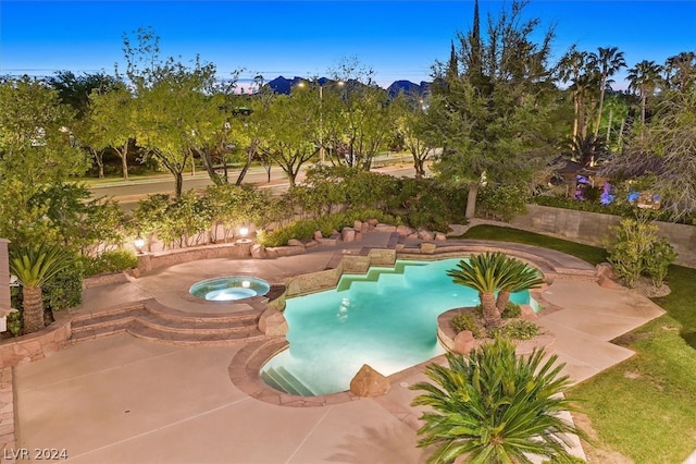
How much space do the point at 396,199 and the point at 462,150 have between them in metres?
4.29

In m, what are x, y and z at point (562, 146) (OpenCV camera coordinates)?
(14.17, -5.63, 30.84)

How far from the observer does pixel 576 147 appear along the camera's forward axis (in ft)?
94.3

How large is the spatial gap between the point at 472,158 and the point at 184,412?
14.2 m

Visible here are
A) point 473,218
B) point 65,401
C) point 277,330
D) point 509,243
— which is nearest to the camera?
point 65,401

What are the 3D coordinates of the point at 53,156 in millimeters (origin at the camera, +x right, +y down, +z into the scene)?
(-8070, -2073, 12828)

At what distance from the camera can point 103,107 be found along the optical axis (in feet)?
60.3

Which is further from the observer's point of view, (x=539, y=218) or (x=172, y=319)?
(x=539, y=218)

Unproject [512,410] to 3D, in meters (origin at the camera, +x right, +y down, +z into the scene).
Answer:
(1.75, 1.89, 4.97)

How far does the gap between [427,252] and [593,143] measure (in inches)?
694

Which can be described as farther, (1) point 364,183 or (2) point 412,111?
(2) point 412,111

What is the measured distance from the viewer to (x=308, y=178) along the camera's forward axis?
64.0 ft

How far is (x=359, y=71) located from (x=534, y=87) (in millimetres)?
9784

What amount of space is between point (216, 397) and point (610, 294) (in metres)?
10.5

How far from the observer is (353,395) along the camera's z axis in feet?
24.9

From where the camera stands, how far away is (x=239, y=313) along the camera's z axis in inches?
410

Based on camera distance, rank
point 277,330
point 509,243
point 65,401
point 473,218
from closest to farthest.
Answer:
point 65,401
point 277,330
point 509,243
point 473,218

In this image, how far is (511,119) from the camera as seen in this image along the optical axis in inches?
698

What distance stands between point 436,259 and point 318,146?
11.7 metres

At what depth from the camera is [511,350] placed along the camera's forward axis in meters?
5.91

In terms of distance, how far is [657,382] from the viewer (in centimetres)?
822

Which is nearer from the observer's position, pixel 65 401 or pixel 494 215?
pixel 65 401

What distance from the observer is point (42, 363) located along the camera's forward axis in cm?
862
